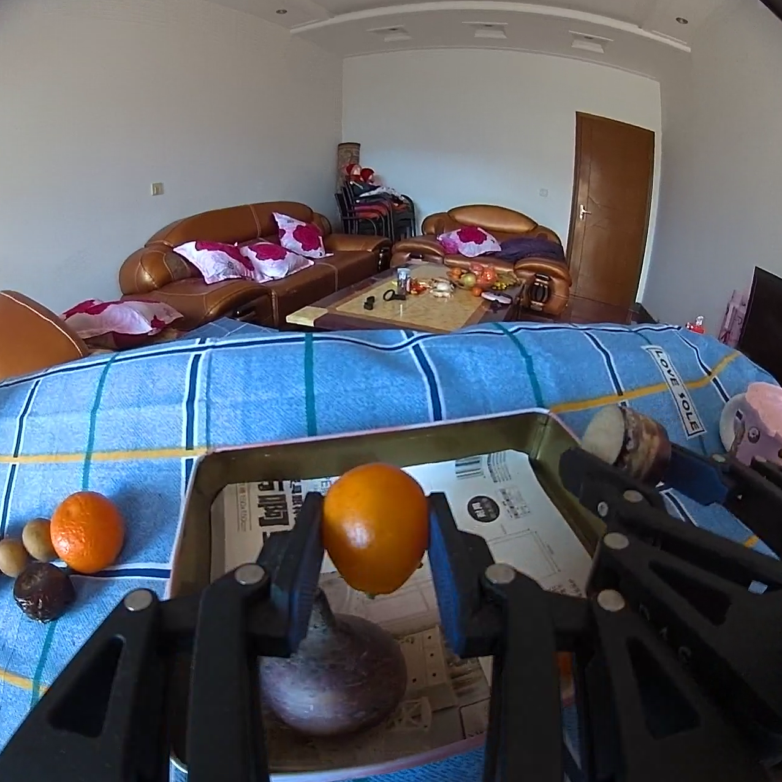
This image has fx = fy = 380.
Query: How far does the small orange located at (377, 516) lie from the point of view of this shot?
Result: I'd say 102 mm.
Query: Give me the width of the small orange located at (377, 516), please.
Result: 31 mm wide.
